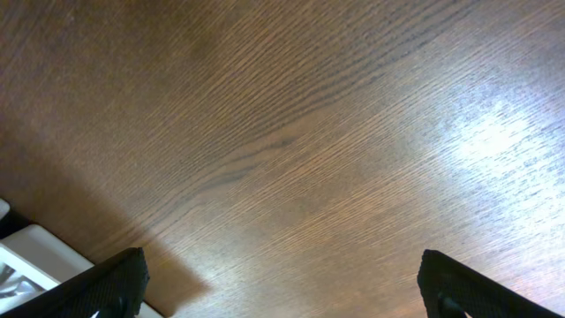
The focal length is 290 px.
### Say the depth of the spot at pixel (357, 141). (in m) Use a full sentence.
The distance from the camera to the spot at pixel (357, 141) is 0.21 meters.

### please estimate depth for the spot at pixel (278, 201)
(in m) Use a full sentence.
In camera coordinates, the spot at pixel (278, 201) has a depth of 0.24 meters.

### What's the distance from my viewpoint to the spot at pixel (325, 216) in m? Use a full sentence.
Seen from the camera, the spot at pixel (325, 216) lies at a depth of 0.25 meters.

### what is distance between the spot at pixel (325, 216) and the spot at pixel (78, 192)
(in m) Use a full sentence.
The 3D distance between the spot at pixel (325, 216) and the spot at pixel (78, 192) comes to 0.22 meters.

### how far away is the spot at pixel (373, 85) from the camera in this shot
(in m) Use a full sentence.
In camera coordinates, the spot at pixel (373, 85) has a depth of 0.19 meters.

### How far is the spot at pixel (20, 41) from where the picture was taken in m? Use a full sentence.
The camera is separated from the spot at pixel (20, 41) by 0.19 meters.

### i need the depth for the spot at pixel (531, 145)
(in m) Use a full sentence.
The depth at the spot at pixel (531, 145) is 0.20 meters.

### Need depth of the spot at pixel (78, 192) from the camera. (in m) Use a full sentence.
From the viewpoint of this photo, the spot at pixel (78, 192) is 0.25 meters away.

